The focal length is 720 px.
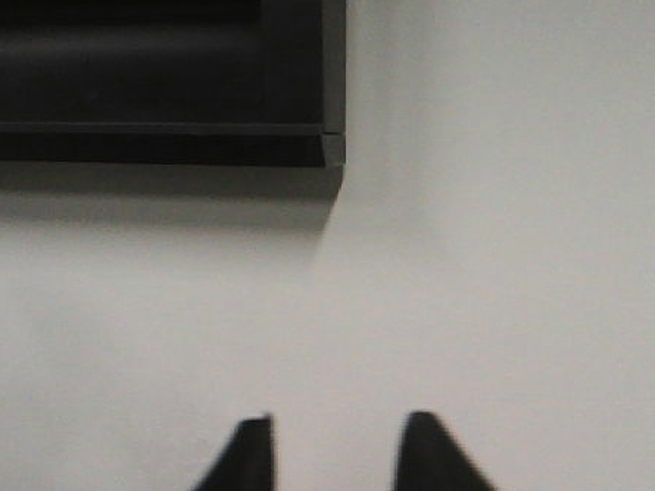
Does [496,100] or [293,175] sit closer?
[496,100]

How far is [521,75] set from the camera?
1.435 ft

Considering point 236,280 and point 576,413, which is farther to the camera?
point 236,280

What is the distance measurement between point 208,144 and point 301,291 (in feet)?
0.41

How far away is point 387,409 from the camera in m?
0.50

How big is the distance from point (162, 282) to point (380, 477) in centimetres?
20.7

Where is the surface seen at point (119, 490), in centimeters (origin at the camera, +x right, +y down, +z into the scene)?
(-16.0, 18.9, 55.8)

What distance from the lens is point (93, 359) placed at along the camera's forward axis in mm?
545

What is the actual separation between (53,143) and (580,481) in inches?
15.72

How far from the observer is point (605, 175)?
1.435 ft

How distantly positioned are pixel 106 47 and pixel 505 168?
0.825 ft

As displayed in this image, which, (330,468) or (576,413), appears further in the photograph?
(330,468)

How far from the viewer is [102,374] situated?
1.787 ft

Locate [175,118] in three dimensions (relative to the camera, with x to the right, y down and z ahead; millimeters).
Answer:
(-89, -75, 430)

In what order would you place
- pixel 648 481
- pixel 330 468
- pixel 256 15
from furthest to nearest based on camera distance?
1. pixel 330 468
2. pixel 648 481
3. pixel 256 15

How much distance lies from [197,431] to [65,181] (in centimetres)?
20.5

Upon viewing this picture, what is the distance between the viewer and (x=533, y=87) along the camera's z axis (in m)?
0.44

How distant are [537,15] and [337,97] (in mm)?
125

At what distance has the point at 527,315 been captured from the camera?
1.520ft

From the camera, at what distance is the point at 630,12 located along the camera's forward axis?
41.6 cm

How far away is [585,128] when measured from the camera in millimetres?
435

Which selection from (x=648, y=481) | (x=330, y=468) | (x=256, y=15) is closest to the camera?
(x=256, y=15)

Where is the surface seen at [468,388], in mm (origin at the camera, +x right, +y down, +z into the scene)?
(94, 96, 480)
